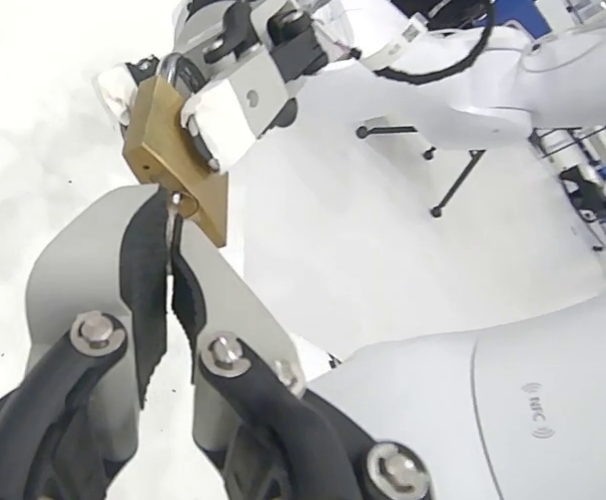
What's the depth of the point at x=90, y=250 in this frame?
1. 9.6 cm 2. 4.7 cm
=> 1
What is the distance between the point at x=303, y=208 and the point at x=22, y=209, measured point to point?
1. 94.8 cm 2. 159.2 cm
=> 2
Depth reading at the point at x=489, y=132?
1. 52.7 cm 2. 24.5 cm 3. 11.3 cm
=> 1
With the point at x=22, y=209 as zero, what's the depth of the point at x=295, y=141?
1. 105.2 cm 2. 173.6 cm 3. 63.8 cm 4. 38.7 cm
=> 2
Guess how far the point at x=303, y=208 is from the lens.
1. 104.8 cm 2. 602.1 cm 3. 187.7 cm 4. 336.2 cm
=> 3
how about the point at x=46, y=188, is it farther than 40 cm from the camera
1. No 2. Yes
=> 1
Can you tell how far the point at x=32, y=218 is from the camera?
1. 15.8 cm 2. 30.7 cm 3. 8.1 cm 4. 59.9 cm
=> 2
